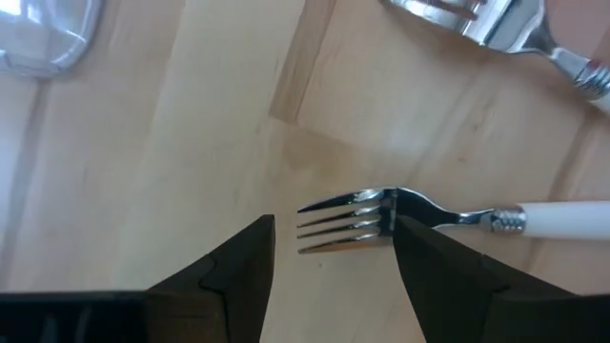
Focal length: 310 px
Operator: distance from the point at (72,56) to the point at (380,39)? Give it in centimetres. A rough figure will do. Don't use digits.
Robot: twelve centimetres
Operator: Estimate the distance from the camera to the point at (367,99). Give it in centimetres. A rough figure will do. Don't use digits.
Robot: twelve centimetres
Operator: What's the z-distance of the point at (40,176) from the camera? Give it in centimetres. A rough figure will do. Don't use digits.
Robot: thirteen centimetres
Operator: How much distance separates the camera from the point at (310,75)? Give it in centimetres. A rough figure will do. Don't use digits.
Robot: twelve centimetres
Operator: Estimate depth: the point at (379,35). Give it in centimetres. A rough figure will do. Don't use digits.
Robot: twelve centimetres
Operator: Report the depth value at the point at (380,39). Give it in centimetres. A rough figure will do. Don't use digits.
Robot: twelve centimetres
